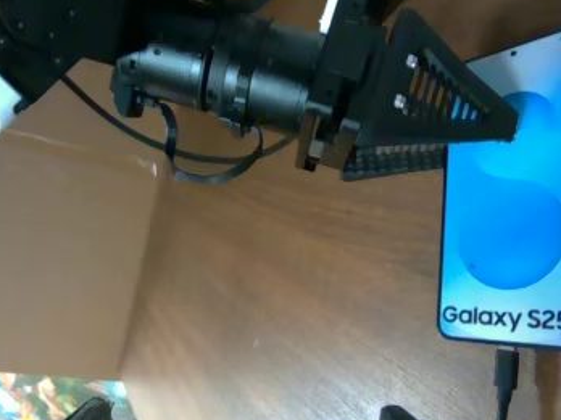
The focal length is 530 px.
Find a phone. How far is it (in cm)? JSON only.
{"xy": [519, 189], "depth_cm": 26.8}
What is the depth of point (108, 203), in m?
0.89
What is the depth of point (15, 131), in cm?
82.2
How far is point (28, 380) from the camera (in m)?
2.32
